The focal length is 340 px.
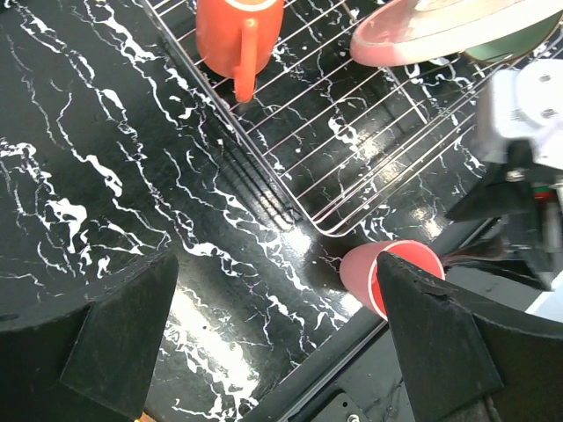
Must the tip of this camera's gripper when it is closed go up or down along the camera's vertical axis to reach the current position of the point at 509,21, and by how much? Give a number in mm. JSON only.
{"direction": "up", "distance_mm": 156}

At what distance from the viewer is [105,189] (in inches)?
14.15

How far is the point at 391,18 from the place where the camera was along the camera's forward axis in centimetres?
34.5

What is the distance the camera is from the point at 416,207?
435mm

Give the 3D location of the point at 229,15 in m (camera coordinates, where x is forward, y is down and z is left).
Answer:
(0.272, -0.159, 0.043)

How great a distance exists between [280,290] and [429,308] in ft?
0.998

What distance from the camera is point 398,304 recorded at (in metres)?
0.124

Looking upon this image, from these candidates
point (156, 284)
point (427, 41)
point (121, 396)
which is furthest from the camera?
point (427, 41)

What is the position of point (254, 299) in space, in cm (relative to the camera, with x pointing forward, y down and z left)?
(38.8, 9.6, 3.2)

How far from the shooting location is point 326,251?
0.408 meters

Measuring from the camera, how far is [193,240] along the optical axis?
376 mm

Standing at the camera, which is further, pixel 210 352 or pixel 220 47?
pixel 210 352

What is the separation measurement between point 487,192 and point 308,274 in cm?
21.4

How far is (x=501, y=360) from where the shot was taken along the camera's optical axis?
0.067 metres

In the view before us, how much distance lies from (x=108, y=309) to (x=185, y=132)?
318 mm

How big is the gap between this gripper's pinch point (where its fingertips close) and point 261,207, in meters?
0.247

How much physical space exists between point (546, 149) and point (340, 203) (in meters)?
0.271

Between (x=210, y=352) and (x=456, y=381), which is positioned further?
(x=210, y=352)

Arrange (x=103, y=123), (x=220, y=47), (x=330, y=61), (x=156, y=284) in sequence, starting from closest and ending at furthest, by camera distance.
(x=156, y=284) < (x=220, y=47) < (x=103, y=123) < (x=330, y=61)

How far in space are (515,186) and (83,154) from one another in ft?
1.265

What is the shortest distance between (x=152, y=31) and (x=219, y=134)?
0.135m

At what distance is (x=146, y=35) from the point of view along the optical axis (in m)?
0.375

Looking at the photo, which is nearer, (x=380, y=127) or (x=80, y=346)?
(x=80, y=346)

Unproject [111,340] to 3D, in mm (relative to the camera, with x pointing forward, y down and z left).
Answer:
(91, 34, 46)

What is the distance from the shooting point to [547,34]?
0.351m

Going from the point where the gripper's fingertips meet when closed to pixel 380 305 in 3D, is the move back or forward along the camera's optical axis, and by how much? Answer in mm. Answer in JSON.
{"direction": "forward", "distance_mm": 170}

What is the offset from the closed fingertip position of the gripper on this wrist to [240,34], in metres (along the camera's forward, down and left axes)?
(0.137, -0.170, 0.033)
